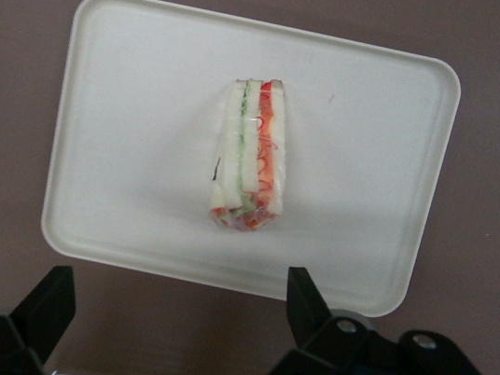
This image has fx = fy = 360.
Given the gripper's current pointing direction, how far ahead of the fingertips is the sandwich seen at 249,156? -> 15.0 cm
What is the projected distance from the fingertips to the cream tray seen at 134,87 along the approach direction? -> 21.0 cm
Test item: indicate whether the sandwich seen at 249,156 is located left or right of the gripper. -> Right
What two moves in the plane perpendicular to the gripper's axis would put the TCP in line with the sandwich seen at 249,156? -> 4.6 cm to the right / 2.8 cm up
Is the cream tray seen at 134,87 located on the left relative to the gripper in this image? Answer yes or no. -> Yes
